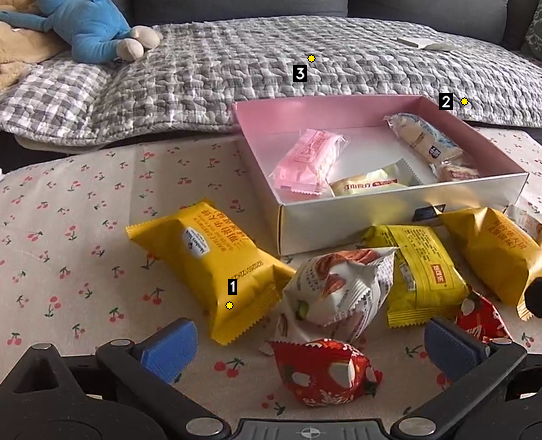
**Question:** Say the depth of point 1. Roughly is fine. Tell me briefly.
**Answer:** Depth: 205 mm.

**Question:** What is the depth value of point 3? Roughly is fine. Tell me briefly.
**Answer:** Close to 478 mm.

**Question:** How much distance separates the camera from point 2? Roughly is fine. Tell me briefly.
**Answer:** Around 463 mm.

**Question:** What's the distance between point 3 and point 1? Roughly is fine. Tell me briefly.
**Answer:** Estimated: 398 mm.

